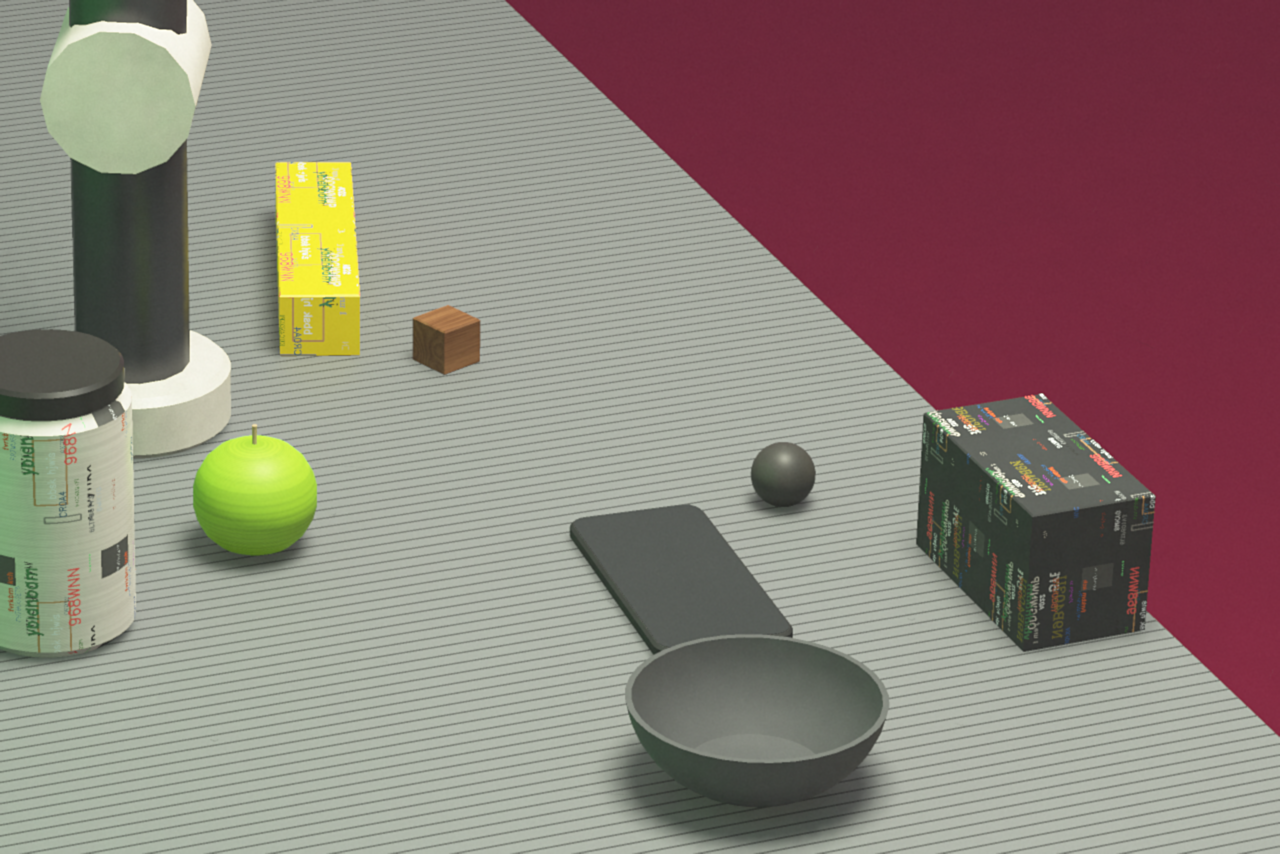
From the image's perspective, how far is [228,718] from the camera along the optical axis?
2337 mm

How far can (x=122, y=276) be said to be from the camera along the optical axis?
8.395ft

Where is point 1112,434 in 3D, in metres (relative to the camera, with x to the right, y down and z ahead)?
(0.432, 0.007, 4.493)

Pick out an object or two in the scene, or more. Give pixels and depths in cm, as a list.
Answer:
- bowl (756, 716): 233.1 cm
- phone (675, 576): 246.3 cm

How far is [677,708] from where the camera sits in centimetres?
232.0

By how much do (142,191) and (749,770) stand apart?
0.517 meters

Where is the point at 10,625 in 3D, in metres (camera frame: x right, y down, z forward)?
(-0.304, 0.096, 2.375)

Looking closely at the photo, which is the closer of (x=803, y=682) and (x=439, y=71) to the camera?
(x=803, y=682)

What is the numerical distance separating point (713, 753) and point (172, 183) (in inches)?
18.12

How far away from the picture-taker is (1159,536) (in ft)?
14.141

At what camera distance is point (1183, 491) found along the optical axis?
4392 mm

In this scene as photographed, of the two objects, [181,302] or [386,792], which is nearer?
[386,792]

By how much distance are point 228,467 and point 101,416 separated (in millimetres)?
131

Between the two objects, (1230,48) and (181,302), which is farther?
(1230,48)

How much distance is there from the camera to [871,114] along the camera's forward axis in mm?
5177

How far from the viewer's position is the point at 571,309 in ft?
9.089

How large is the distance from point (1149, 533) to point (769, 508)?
22.8 cm

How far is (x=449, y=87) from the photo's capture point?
3.067 metres
